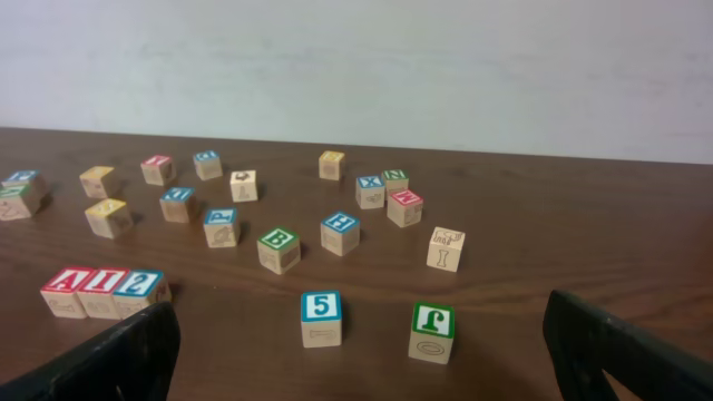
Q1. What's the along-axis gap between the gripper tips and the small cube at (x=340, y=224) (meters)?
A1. 0.251 m

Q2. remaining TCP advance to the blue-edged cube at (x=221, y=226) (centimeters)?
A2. 24.9 cm

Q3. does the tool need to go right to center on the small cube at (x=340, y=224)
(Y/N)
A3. N

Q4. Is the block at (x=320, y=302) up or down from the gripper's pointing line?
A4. down

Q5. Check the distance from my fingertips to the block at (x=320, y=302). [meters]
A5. 0.191 m

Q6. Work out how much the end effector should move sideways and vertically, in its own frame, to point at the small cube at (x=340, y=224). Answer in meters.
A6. 0.014 m to the left; 0.105 m down

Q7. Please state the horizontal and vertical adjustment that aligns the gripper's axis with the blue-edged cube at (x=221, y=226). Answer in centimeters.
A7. 13.6 cm to the left; 10.7 cm down

